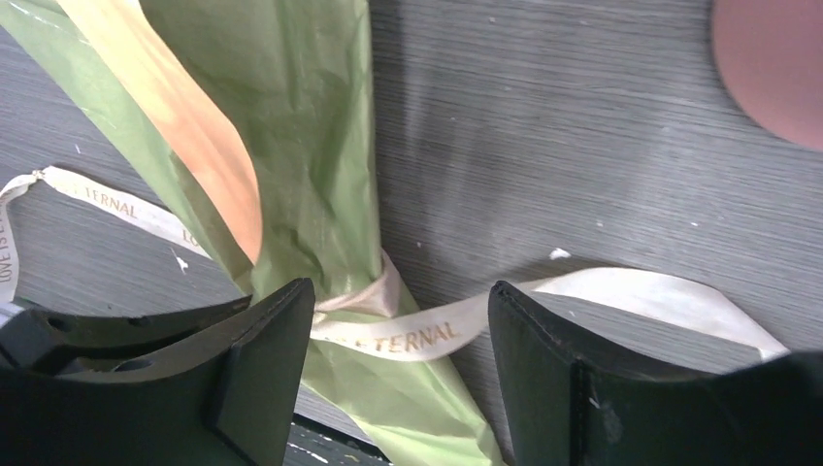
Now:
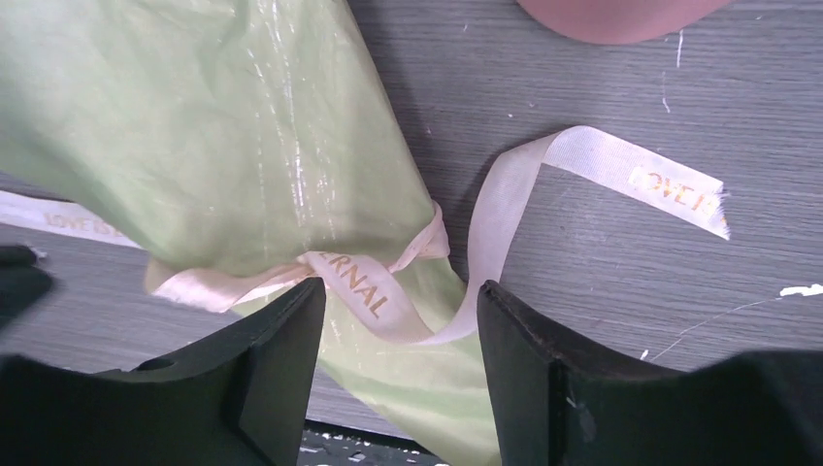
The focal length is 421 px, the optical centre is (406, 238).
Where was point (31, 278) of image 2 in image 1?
moved
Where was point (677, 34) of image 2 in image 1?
out of view
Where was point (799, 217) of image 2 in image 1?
out of view
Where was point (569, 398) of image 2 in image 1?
on the gripper
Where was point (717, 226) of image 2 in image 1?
out of view
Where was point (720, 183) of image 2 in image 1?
out of view
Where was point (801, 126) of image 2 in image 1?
out of view
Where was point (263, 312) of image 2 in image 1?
on the gripper
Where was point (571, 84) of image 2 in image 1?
[774, 204]
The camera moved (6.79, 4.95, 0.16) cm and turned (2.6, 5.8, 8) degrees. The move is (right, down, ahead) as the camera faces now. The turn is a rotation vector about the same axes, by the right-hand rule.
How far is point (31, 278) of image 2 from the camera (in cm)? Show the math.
Match in image 1: it moved, so can't triangulate
Depth ≈ 16.7 cm
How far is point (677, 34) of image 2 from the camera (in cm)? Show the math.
Match in image 1: out of view, so can't triangulate
Depth ≈ 20.3 cm
